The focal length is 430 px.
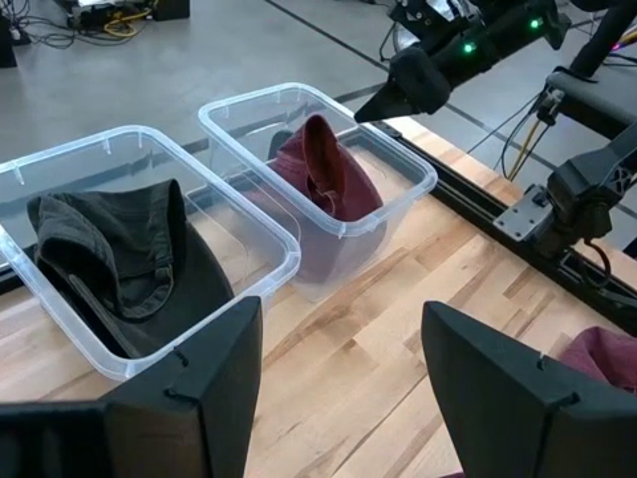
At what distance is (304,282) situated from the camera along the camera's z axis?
1.757 ft

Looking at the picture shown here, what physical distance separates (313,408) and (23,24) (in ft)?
10.949

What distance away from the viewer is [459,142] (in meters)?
2.821

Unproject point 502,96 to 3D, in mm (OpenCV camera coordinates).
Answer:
(1467, -1141, 3462)

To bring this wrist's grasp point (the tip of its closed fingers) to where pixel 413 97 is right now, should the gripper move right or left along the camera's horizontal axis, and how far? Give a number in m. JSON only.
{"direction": "right", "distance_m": 0.080}

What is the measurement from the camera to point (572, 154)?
9.371ft

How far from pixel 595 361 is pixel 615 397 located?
0.564m

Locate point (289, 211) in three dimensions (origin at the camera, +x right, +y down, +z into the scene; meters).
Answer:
(-0.031, -0.029, 0.458)

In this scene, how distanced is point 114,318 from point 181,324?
0.253 feet

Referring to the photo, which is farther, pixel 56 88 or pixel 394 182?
pixel 56 88

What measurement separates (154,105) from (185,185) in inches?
85.88

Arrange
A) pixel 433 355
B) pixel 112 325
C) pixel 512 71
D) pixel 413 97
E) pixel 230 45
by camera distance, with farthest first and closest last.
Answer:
pixel 512 71 → pixel 230 45 → pixel 413 97 → pixel 112 325 → pixel 433 355

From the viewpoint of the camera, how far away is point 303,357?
473 millimetres

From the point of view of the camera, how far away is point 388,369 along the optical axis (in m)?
0.485

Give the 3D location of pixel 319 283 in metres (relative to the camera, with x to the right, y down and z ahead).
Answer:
(0.000, 0.054, 0.520)

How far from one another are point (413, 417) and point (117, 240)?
0.363 m

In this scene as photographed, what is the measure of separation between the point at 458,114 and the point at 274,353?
3026 mm

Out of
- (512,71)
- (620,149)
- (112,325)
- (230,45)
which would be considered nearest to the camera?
(112,325)

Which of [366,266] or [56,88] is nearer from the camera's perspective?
[366,266]

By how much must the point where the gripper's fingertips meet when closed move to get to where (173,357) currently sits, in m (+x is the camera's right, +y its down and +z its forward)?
(-0.032, 0.000, -0.038)

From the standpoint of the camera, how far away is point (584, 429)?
0.055 m

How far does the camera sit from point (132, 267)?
440 mm

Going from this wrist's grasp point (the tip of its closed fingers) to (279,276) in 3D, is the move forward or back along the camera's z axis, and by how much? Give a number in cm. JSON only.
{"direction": "forward", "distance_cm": 24.7}

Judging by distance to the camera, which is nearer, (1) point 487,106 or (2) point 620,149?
(2) point 620,149

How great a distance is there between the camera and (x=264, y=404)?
0.428m

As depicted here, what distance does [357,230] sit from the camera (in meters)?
0.416

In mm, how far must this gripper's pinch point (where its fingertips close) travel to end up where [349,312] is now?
427
